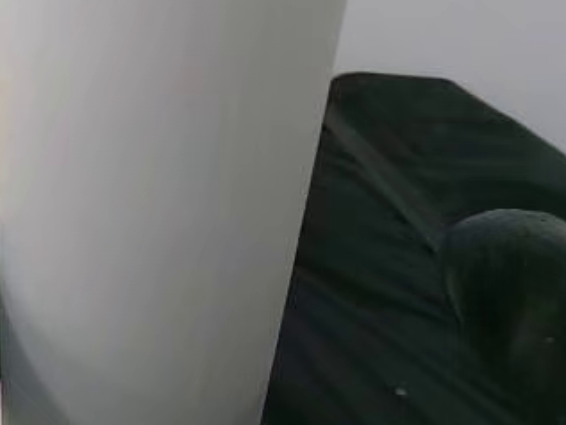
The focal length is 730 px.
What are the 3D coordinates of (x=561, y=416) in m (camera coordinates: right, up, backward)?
(0.028, -0.021, -0.079)

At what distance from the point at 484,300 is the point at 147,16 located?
0.182 ft

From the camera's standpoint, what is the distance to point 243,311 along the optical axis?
7.8cm

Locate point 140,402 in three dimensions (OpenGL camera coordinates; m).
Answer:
(-0.015, -0.020, -0.075)

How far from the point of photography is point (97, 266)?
6.9 cm

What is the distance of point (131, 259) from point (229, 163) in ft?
0.043

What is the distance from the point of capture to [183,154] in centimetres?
6.5

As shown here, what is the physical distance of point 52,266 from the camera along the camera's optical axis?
0.070 m

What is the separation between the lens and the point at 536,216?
9.7 cm

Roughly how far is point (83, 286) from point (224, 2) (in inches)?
1.21

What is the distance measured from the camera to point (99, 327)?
0.234 feet

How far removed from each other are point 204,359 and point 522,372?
3.6 centimetres

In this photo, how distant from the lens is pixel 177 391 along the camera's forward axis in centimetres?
7.7

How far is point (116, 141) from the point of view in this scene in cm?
6.3

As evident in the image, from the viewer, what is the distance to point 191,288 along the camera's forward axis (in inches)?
2.83

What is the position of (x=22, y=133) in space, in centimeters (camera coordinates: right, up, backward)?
(-2.6, 0.8, -6.8)

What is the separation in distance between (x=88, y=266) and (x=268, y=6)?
30 mm
